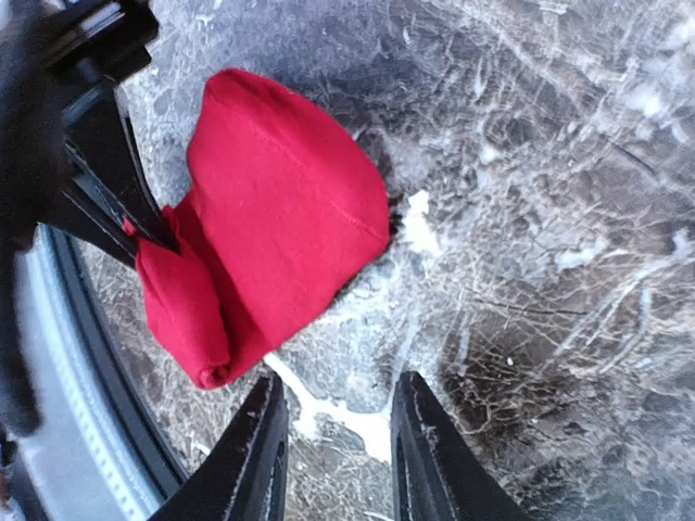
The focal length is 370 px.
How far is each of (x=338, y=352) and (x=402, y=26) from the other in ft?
0.37

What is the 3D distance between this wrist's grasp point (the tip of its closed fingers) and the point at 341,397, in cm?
4.2

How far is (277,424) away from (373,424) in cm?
5.5

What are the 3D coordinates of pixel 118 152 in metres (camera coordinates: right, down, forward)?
(-0.069, -0.035, 0.101)

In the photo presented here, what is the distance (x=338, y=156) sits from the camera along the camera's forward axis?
10.7 cm

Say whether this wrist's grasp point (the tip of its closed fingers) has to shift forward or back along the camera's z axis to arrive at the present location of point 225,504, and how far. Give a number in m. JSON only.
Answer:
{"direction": "back", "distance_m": 0.040}

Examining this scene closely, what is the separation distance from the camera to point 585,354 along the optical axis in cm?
8.3

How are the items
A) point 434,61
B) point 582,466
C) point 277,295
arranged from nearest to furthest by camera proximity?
point 582,466 < point 434,61 < point 277,295

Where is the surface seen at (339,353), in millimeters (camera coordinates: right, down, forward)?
(1, 30, 120)

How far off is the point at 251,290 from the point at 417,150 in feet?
0.24

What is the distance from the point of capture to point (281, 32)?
0.13 m

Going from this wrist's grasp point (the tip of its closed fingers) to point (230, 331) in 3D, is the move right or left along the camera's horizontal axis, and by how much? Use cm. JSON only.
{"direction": "left", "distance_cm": 4.1}

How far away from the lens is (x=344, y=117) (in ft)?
0.39

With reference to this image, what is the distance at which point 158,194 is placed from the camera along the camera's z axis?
0.17 m

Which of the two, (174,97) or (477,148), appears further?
(174,97)

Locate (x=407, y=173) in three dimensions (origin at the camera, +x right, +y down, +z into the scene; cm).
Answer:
(2.1, -2.7, 10.9)

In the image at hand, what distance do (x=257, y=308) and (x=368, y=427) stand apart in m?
0.06

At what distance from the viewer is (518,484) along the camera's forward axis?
0.293 ft

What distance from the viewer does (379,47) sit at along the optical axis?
0.370 feet

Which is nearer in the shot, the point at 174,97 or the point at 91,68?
the point at 91,68

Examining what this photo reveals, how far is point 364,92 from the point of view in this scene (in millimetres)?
116

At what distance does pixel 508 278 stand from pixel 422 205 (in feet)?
0.11

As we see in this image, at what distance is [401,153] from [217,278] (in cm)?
8.2

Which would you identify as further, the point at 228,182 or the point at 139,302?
the point at 139,302

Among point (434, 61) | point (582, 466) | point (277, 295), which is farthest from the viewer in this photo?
point (277, 295)

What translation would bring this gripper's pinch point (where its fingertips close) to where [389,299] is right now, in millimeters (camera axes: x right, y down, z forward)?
(15, -19, 31)

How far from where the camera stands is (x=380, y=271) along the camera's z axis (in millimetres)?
113
